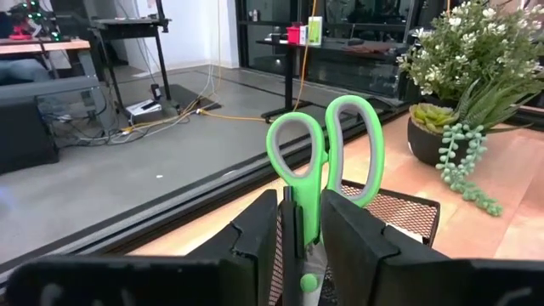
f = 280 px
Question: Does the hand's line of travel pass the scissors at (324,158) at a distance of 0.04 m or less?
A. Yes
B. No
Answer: A. Yes

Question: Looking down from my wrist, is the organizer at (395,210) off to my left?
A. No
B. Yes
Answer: A. No

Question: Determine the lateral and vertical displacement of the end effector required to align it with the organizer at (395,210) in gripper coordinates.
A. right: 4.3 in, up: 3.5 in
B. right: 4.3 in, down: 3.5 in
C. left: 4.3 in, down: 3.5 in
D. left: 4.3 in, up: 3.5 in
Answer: B. right: 4.3 in, down: 3.5 in

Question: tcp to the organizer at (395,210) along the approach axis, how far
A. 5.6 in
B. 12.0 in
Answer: A. 5.6 in

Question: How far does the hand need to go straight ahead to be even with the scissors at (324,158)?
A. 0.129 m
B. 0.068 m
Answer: B. 0.068 m

